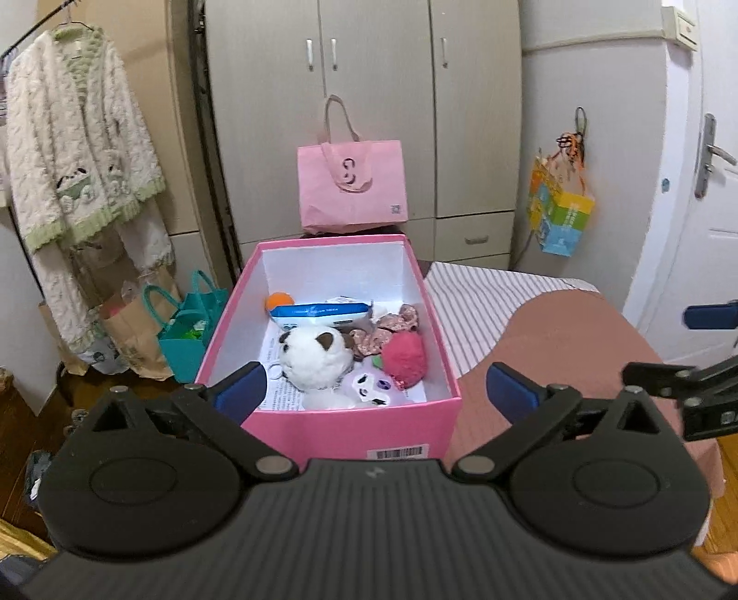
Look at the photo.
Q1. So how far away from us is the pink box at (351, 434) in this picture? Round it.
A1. The pink box at (351, 434) has a depth from the camera of 24 cm.

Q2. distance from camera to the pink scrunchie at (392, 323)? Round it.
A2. The distance from the camera to the pink scrunchie at (392, 323) is 40 cm.

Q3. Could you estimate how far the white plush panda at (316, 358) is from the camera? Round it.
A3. Relative to the camera, the white plush panda at (316, 358) sits at a depth of 34 cm.

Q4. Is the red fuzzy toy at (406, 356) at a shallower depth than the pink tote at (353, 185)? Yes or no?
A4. Yes

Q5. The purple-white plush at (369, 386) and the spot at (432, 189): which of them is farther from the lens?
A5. Of the purple-white plush at (369, 386) and the spot at (432, 189), the one with the larger depth is the spot at (432, 189).

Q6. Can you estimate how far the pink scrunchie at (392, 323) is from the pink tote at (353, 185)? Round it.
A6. The real-world distance between the pink tote at (353, 185) and the pink scrunchie at (392, 323) is approximately 68 cm.

